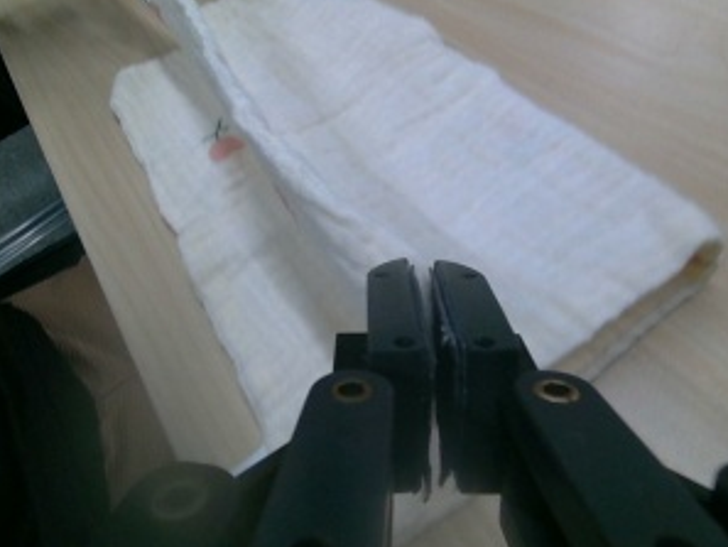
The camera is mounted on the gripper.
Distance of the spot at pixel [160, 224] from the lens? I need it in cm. 22.7 cm
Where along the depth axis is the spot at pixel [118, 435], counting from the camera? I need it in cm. 25.1 cm
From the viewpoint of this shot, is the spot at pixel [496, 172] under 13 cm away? no
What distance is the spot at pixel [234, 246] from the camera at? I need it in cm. 20.8 cm
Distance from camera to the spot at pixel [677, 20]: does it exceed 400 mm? no
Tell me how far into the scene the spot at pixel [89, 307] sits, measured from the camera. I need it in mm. 313 mm
